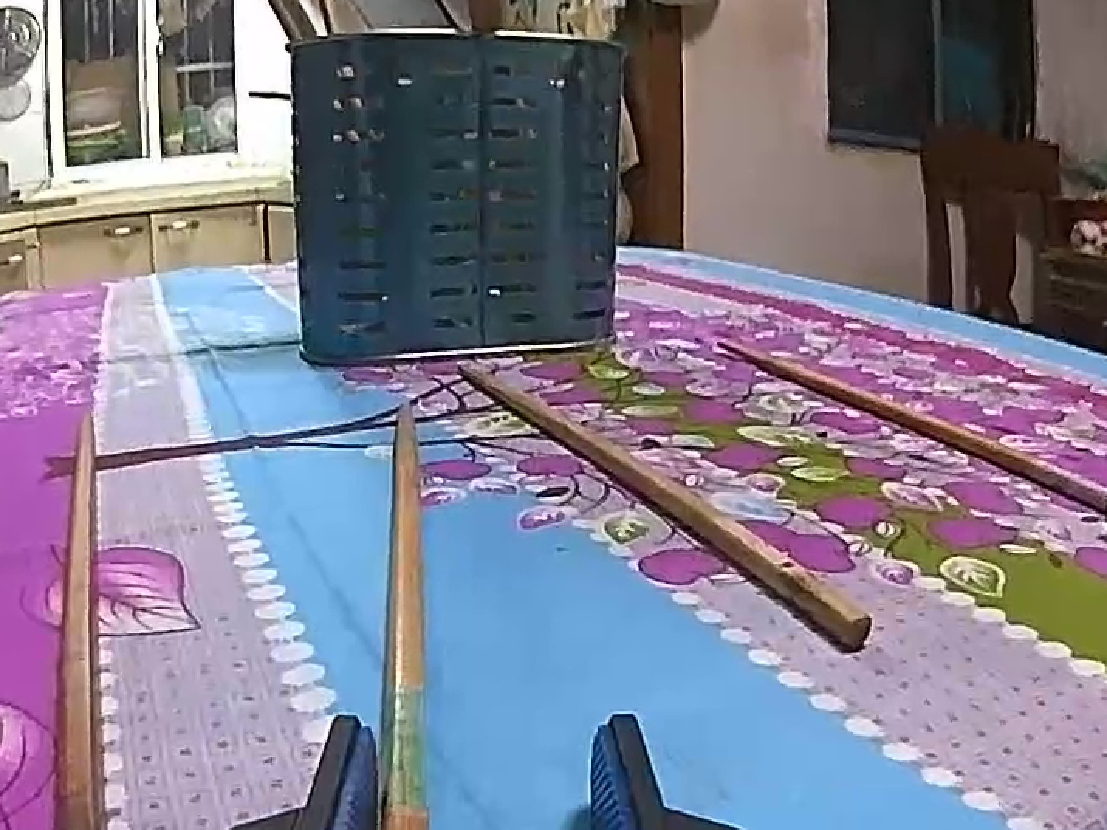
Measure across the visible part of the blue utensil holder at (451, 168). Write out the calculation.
Real size ≈ 14.3 cm
Opposite edges: (294, 200), (618, 190)
Size in pixels = √((618 - 294)² + (200 - 190)²) = 324 px
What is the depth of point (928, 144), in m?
1.839
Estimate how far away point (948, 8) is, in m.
1.880
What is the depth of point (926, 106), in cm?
192.6
